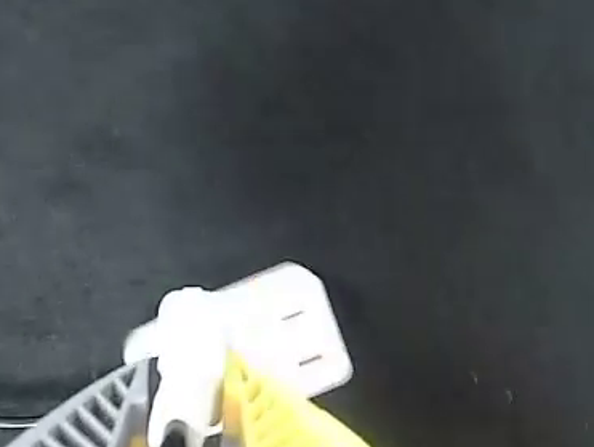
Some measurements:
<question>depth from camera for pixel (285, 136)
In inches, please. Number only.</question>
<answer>7.8</answer>
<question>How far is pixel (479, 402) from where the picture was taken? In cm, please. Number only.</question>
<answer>20.6</answer>
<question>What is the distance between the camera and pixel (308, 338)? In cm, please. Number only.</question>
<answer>18.0</answer>
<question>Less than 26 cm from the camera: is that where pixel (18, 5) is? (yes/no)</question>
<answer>Yes.</answer>
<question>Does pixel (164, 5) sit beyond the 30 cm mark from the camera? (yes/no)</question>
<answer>No.</answer>
